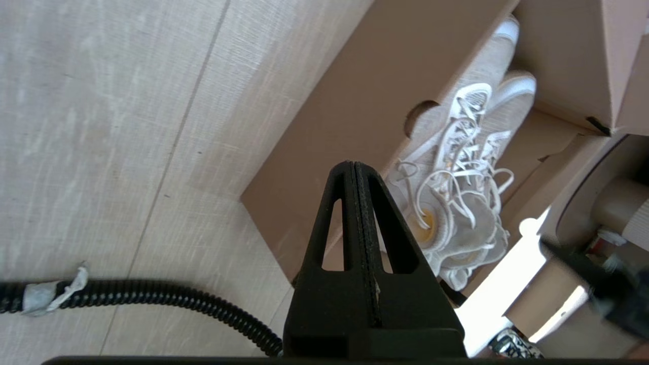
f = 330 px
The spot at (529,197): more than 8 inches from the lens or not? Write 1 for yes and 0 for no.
1
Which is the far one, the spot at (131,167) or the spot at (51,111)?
the spot at (131,167)
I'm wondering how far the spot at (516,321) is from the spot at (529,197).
about 32.9 inches
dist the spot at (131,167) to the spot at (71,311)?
about 6.8 inches
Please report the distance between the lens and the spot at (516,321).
about 41.7 inches
